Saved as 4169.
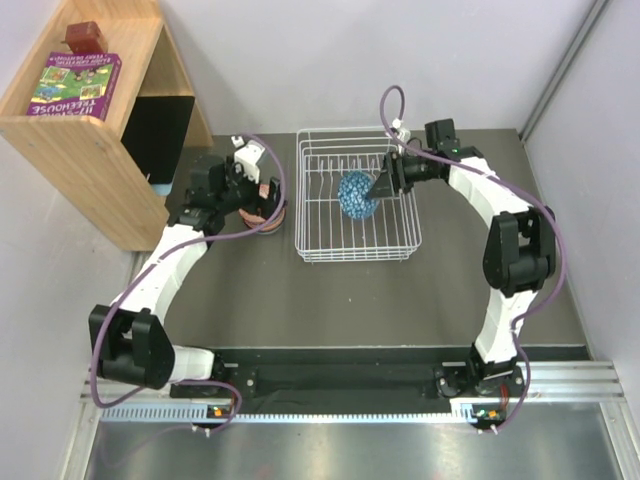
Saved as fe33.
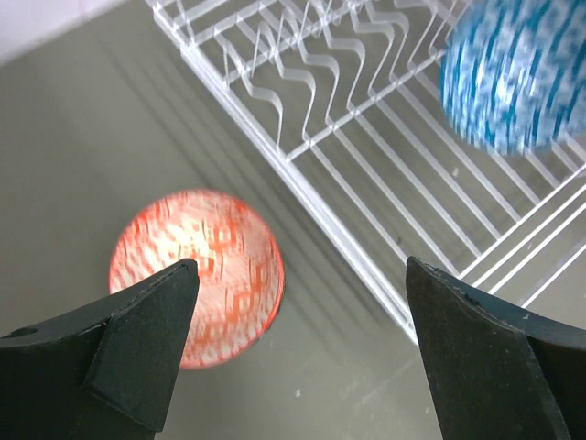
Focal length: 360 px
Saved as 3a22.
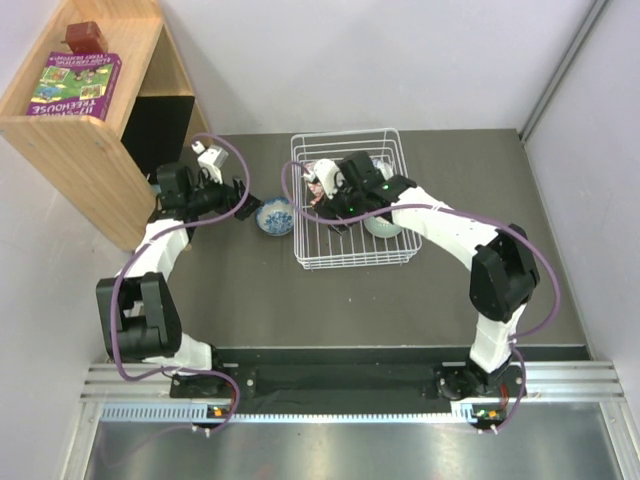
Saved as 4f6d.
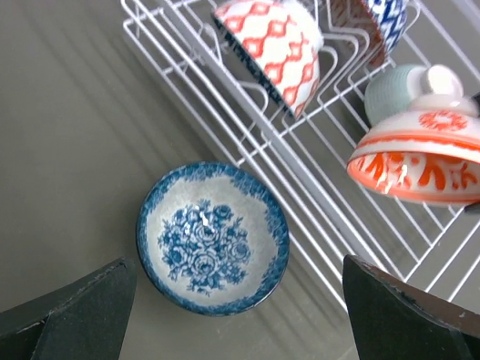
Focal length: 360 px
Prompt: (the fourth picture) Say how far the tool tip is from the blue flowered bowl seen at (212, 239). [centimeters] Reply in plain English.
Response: Looks like 16.6 centimetres.

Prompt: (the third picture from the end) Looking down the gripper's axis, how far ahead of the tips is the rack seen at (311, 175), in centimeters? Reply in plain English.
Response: Estimated 19.6 centimetres.

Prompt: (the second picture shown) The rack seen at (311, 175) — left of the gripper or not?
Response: no

